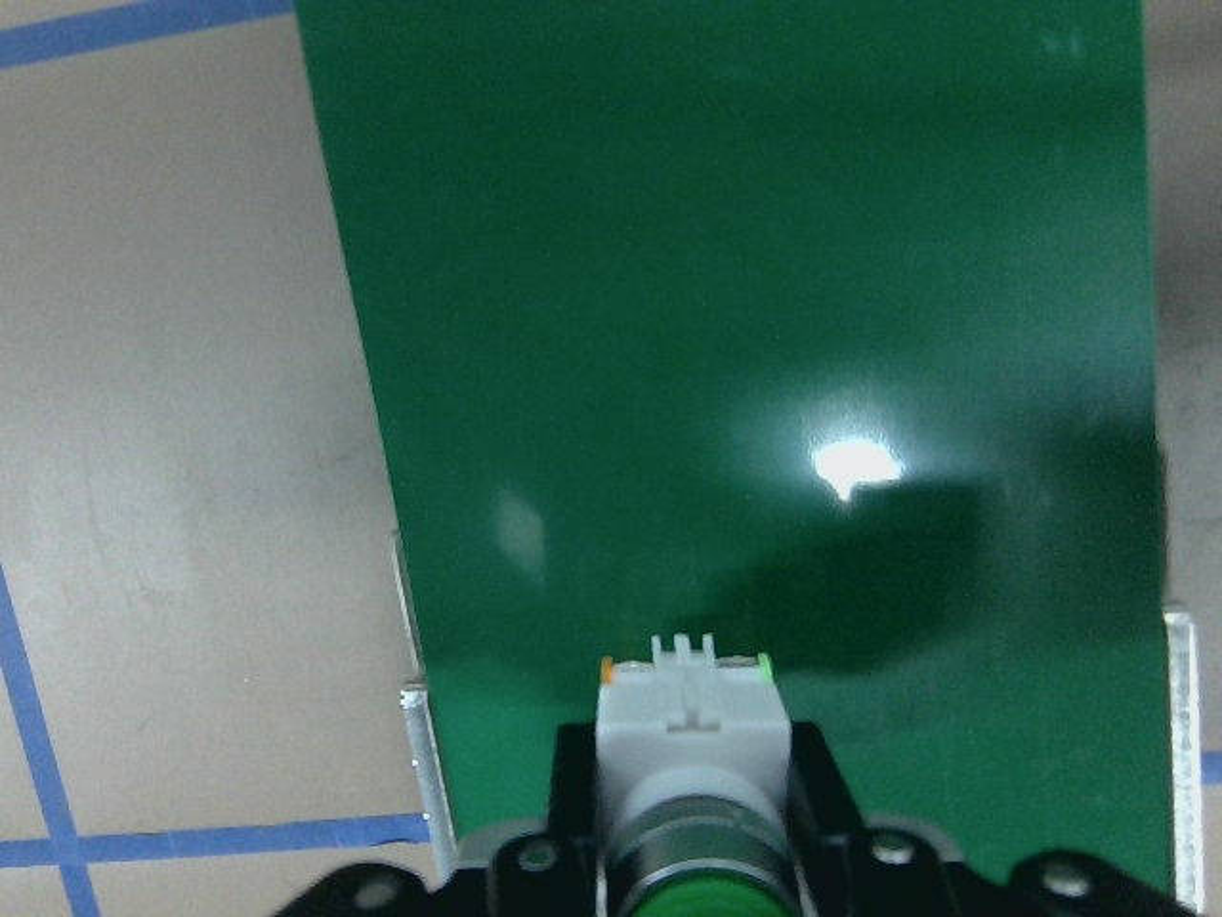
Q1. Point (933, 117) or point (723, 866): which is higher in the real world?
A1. The one that's higher is point (723, 866).

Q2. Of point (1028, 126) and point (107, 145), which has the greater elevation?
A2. Of point (1028, 126) and point (107, 145), point (1028, 126) is higher.

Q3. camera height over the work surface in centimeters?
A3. The lens's height over the work surface is 24.2 cm.

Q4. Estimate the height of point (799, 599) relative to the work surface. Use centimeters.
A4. Measured up from the work surface, point (799, 599) is at 7.1 cm.

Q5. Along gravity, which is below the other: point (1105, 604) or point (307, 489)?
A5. The one that's lower is point (307, 489).

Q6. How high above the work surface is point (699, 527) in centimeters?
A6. Relative to the work surface, the height of point (699, 527) is 7.1 cm.

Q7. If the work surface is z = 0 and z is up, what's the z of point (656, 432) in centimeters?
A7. Point (656, 432) is 7.1 cm above the work surface.

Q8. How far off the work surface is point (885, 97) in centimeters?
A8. Relative to the work surface, the height of point (885, 97) is 7.1 cm.

